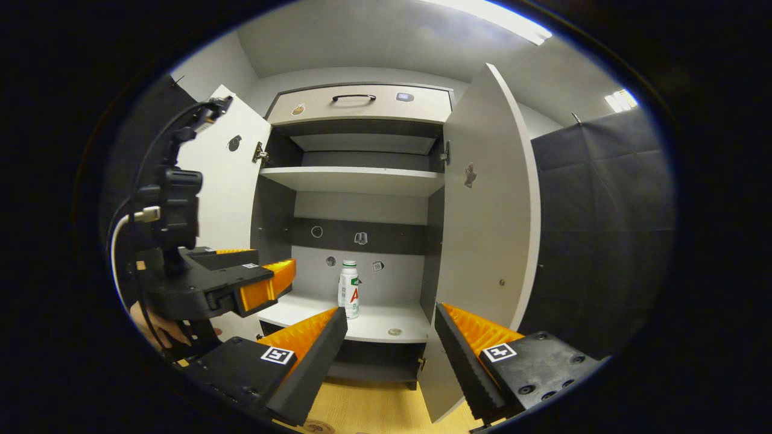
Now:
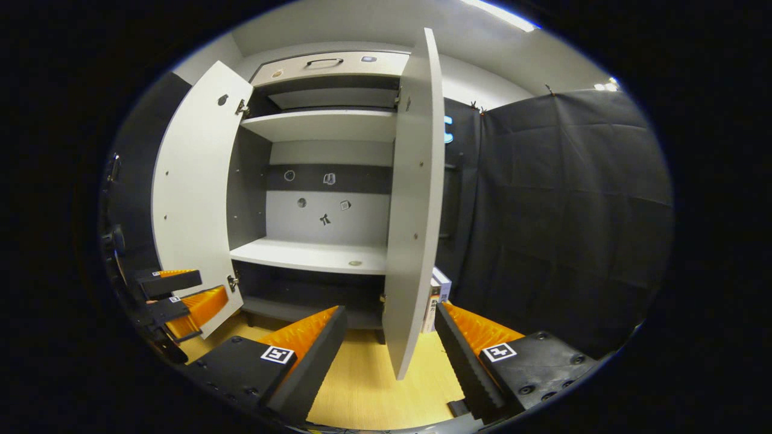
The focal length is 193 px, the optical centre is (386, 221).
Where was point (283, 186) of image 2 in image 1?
[310, 243]
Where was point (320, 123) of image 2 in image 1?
[353, 179]
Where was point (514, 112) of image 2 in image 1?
[543, 148]
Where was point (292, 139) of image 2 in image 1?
[319, 190]
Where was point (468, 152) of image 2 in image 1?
hidden
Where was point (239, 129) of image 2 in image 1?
[259, 181]
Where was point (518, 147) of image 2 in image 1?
[547, 188]
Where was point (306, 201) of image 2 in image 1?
[336, 260]
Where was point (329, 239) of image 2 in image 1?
[362, 300]
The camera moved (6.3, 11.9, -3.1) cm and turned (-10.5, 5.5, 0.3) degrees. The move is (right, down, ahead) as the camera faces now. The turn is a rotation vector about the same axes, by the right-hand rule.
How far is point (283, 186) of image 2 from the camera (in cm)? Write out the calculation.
Same point in image 1: (310, 243)
Lens distortion: too large to triangulate
Depth ≈ 64.2 cm
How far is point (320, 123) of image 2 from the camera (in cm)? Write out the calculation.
Same point in image 1: (353, 179)
Lens distortion: too large to triangulate
Depth ≈ 47.0 cm
